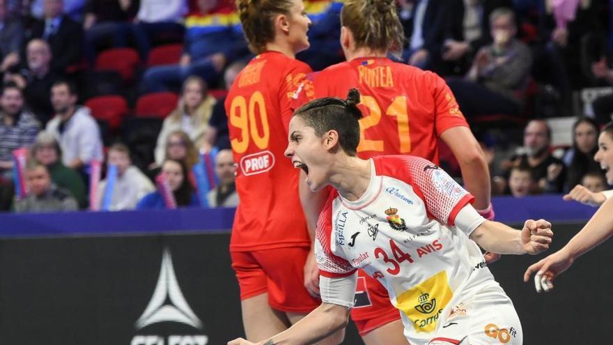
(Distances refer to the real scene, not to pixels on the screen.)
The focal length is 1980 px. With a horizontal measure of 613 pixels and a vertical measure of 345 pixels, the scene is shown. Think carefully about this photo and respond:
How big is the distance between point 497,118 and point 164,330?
5.40 m

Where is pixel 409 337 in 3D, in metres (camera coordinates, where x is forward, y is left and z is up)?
(6.48, -0.34, -0.54)

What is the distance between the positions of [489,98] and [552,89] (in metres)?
0.93

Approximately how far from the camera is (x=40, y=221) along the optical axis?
40.9 ft

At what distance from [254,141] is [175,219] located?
12.5 ft

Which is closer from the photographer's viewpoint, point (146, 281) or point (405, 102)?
point (405, 102)

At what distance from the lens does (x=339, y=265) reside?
6.54 metres

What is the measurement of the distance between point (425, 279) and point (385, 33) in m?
1.67

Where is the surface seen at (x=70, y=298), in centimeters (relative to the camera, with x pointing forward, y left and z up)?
(1202, 143, -76)

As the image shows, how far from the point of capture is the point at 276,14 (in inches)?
318

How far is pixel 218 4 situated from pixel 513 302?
511 inches

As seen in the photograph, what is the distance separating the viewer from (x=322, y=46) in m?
18.2

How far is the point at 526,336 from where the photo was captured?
1007 cm

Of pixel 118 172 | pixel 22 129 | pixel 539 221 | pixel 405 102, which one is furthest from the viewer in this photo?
pixel 22 129

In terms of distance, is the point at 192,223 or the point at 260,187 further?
the point at 192,223

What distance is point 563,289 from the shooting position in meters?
9.90

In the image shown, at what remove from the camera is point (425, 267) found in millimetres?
6285

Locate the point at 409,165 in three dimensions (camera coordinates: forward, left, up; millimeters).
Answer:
(6348, -331, 22)

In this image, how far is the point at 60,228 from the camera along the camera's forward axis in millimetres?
12281

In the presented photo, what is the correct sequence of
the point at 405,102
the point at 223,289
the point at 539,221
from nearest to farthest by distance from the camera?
the point at 539,221 < the point at 405,102 < the point at 223,289

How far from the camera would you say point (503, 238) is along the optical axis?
5871 mm

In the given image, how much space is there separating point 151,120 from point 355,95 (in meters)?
13.3

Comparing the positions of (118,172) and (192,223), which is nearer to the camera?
(192,223)
